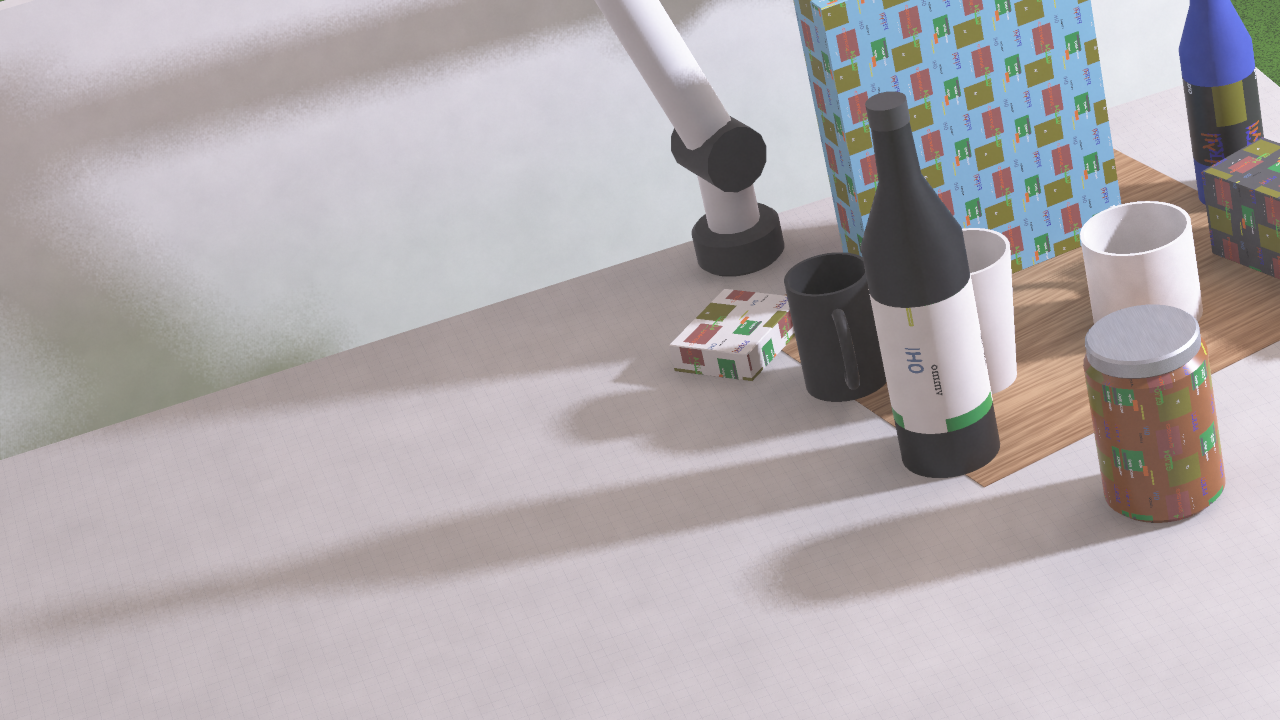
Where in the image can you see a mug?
[835,327]

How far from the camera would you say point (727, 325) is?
107.73 inches

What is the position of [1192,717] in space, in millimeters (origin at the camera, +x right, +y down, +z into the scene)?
(365, 236, 2208)

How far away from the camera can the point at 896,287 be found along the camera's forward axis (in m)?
2.442

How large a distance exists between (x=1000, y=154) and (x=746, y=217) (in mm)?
249

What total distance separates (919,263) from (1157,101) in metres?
0.635

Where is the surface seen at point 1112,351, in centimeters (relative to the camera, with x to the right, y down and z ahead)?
(33.4, -0.6, 236.1)

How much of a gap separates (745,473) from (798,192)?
0.598 m

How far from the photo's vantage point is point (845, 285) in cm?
266.5

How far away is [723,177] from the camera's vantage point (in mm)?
2814

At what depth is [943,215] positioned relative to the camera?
243.7 cm

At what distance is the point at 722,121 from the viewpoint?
2.808 m

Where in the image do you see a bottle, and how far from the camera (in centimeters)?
(924, 309), 244.6 centimeters

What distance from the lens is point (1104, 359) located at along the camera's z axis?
2.356m

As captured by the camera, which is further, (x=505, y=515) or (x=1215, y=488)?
(x=505, y=515)

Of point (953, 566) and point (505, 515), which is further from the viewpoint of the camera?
point (505, 515)

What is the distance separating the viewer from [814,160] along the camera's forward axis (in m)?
3.116

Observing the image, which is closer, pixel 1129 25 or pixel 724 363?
pixel 724 363

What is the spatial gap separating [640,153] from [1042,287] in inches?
18.98
